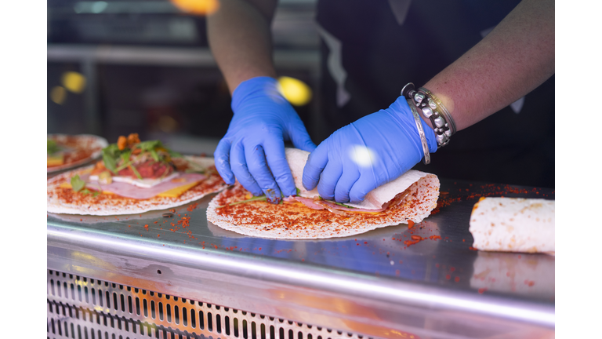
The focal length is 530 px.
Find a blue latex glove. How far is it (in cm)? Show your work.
Location: (366, 154)
Edges: (306, 187), (426, 123)
Size in the image = sqrt((426 - 306)^2 + (187 - 123)^2) = 136 px
Actual size: about 15.4 cm
Depth = focal length * actual size / size in the image = 530 * 15.4 / 136 = 60.0 cm
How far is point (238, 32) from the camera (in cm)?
83.2
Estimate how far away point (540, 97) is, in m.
0.803
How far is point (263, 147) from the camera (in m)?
0.653
